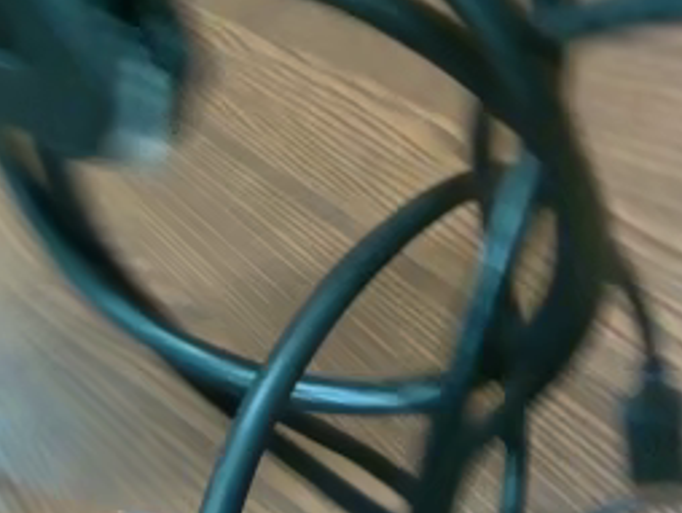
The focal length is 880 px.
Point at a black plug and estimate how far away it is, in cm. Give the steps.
Pixel: (659, 412)
Edge pixels: (653, 371), (657, 481)
Apparent size = sqrt((657 - 653)^2 + (481 - 371)^2) = 110 px
Physical size ≈ 4.2 cm
Distance = focal length * physical size / apparent size = 880 * 4.2 / 110 = 33.6 cm
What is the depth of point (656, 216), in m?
0.37
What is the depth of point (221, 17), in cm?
62.8
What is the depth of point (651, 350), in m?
0.34
